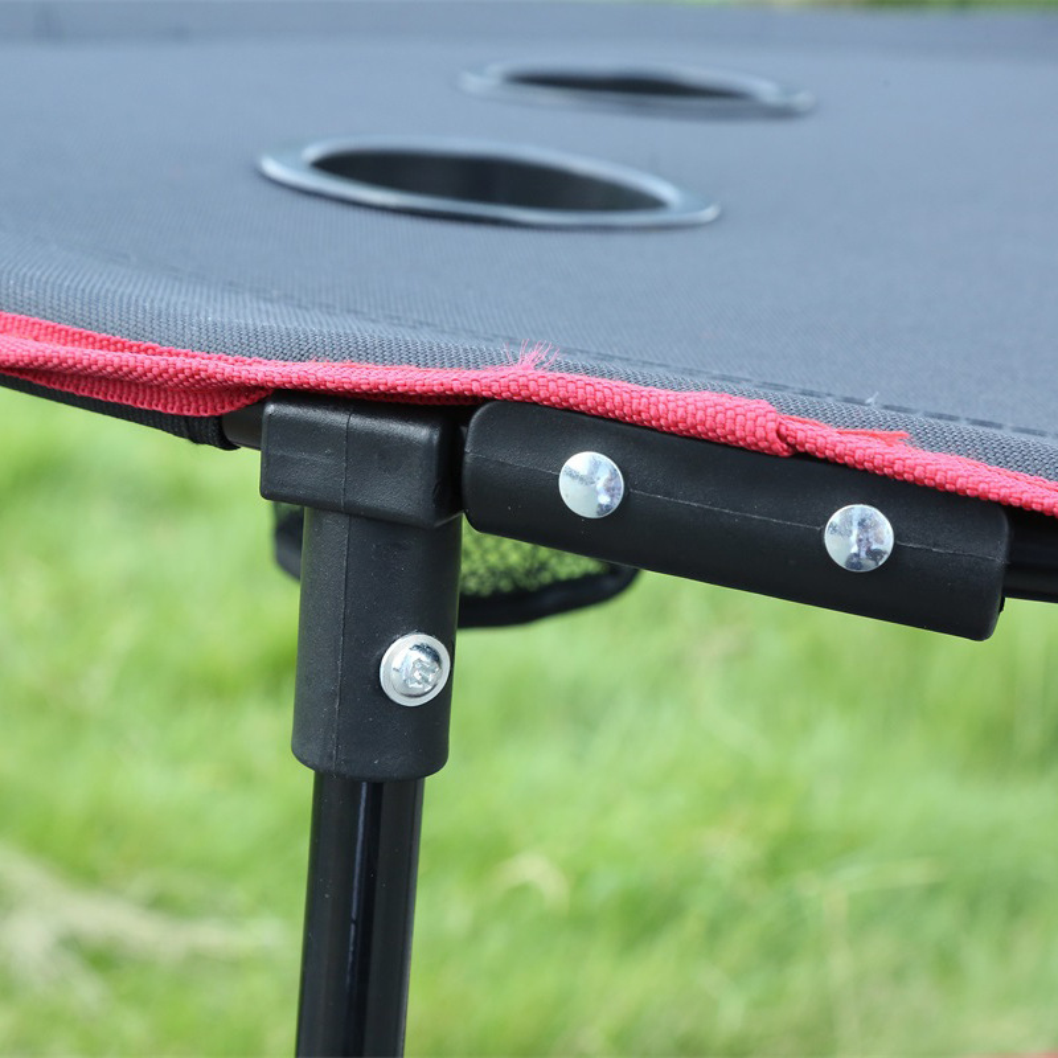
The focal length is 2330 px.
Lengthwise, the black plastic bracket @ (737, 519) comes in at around 3.0 inches.
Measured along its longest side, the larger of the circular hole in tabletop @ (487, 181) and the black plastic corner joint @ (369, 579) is the circular hole in tabletop.
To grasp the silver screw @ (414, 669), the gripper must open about 0.5 inches.
